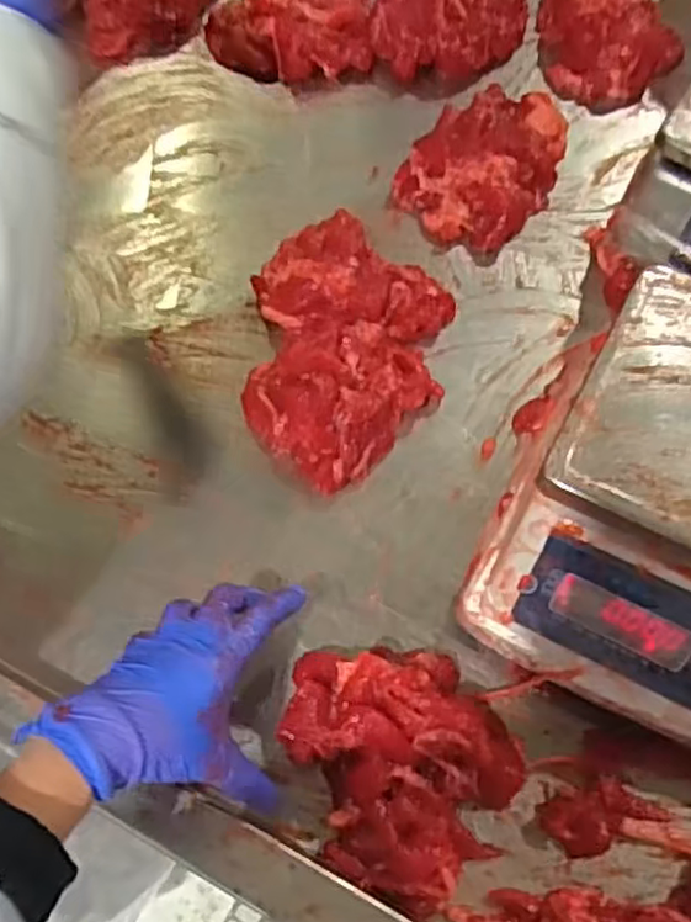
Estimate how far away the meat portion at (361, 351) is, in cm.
64.8
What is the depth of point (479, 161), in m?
0.709
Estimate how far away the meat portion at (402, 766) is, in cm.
53.3
